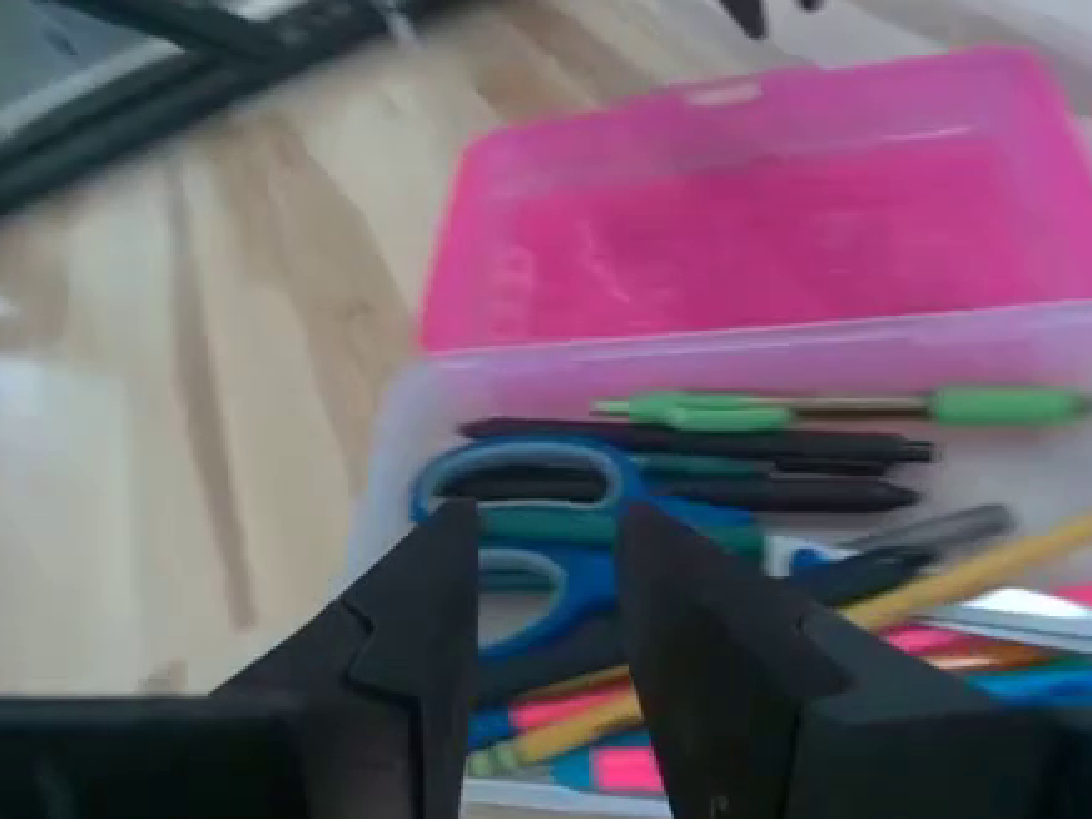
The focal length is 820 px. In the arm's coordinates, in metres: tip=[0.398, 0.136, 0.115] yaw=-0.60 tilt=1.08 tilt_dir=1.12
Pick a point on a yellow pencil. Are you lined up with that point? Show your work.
Yellow pencil: pixel (1033, 544)
Where the gripper would land if it went straight down: (651, 784)
Offset right in the image ≈ 0.104 m
Offset up in the image ≈ 0.046 m
Image right, in the arm's axes = (cos(yaw), sin(yaw)) = (cos(-0.60), sin(-0.60)) = (0.825, -0.565)
Image up, in the arm's axes = (-sin(yaw), cos(yaw)) = (0.565, 0.825)
Move = offset right × image right + offset up × image up = 0.104 × (0.825, -0.565) + 0.046 × (0.565, 0.825) = (0.112, -0.021) m
Goal = tip + move = (0.398, 0.136) + (0.112, -0.021) = (0.510, 0.115) m
Distance to move = √(0.112² + (-0.021)²) = 0.114 m
Lined up (within 0.02 m)? 0.114 ≥ 0.02, so no
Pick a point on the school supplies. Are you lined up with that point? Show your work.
School supplies: pixel (767, 477)
Where the gripper would land if it went straight down: (651, 784)
Offset right in the image ≈ 0.045 m
Offset up in the image ≈ 0.077 m
Image right, in the arm's axes = (cos(yaw), sin(yaw)) = (cos(-0.60), sin(-0.60)) = (0.825, -0.565)
Image up, in the arm's axes = (-sin(yaw), cos(yaw)) = (0.565, 0.825)
Move = offset right × image right + offset up × image up = 0.045 × (0.825, -0.565) + 0.077 × (0.565, 0.825) = (0.081, 0.038) m
Goal = tip + move = (0.398, 0.136) + (0.081, 0.038) = (0.479, 0.174) m
Distance to move = √(0.081² + 0.038²) = 0.089 m
Lined up (within 0.02 m)? 0.089 ≥ 0.02, so no
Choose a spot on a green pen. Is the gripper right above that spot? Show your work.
Green pen: pixel (845, 404)
Where the gripper would land if it went straight down: (651, 784)
Offset right in the image ≈ 0.076 m
Offset up in the image ≈ 0.104 m
Image right, in the arm's axes = (cos(yaw), sin(yaw)) = (cos(-0.60), sin(-0.60)) = (0.825, -0.565)
Image up, in the arm's axes = (-sin(yaw), cos(yaw)) = (0.565, 0.825)
Move = offset right × image right + offset up × image up = 0.076 × (0.825, -0.565) + 0.104 × (0.565, 0.825) = (0.121, 0.043) m
Goal = tip + move = (0.398, 0.136) + (0.121, 0.043) = (0.519, 0.179) m
Distance to move = √(0.121² + 0.043²) = 0.128 m
Lined up (within 0.02 m)? 0.128 ≥ 0.02, so no
